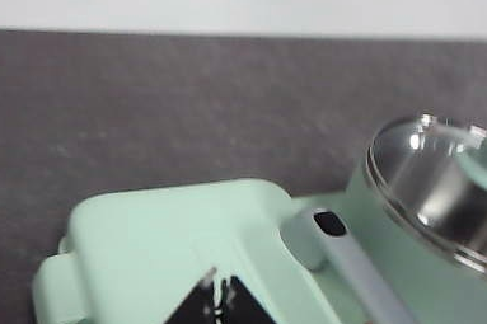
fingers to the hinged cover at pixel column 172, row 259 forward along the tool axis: 204 millimeters
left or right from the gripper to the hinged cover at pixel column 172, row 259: left
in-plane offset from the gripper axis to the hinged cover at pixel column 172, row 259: left 30 millimeters / down 111 millimeters
